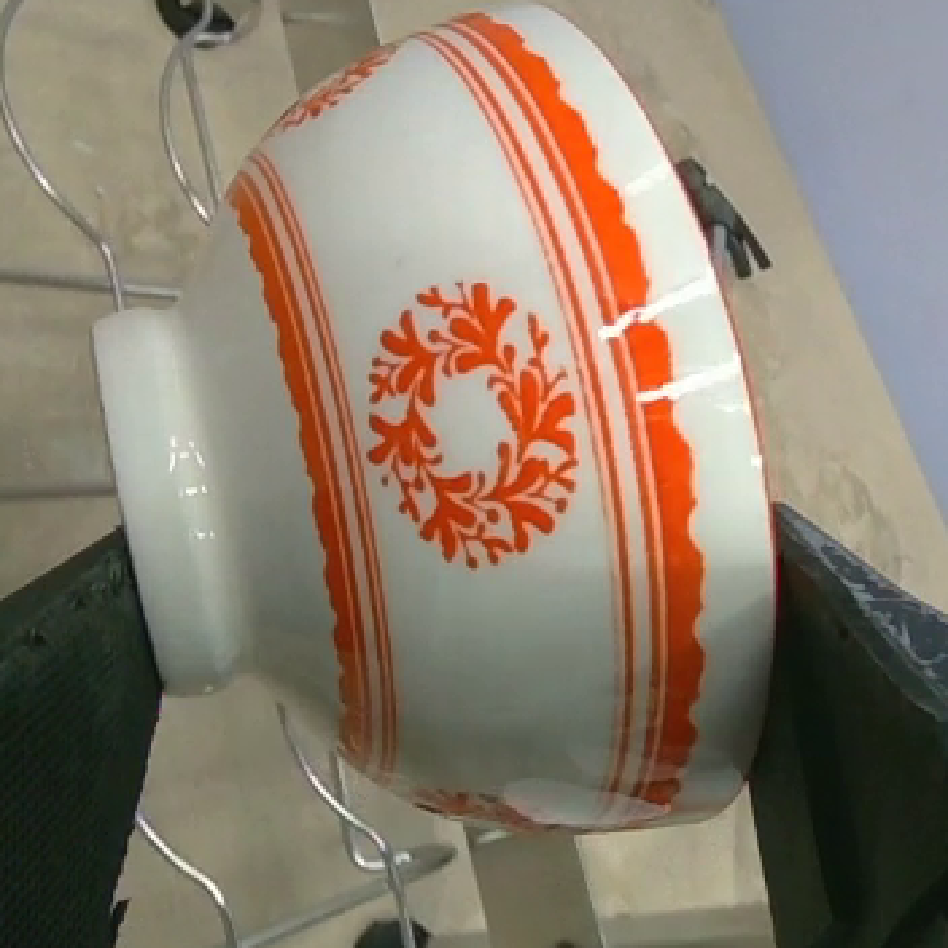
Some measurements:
Width-wise, the bowl comes in at six centimetres.
